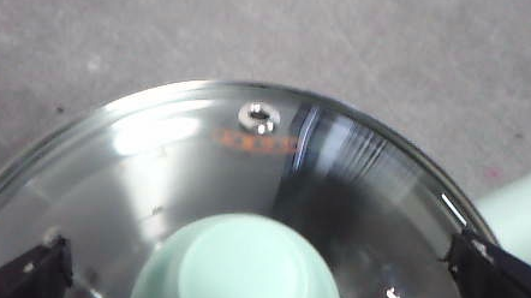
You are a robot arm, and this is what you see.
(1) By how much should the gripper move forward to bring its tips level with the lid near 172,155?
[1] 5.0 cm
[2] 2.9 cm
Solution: 1
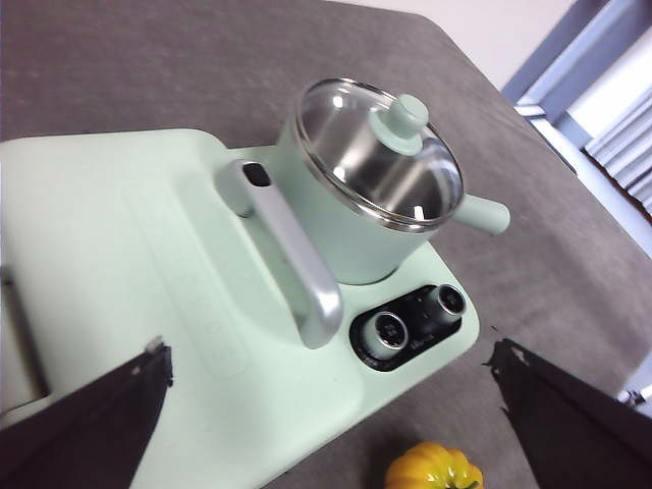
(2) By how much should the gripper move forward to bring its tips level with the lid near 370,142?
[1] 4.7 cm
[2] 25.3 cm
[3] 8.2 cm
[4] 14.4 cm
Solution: 2
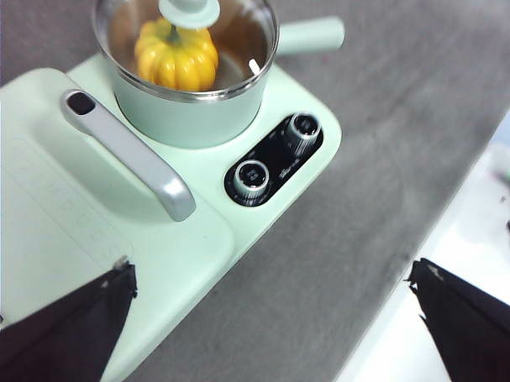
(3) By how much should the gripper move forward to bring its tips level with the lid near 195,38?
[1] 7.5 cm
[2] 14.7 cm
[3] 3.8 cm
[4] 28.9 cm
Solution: 4
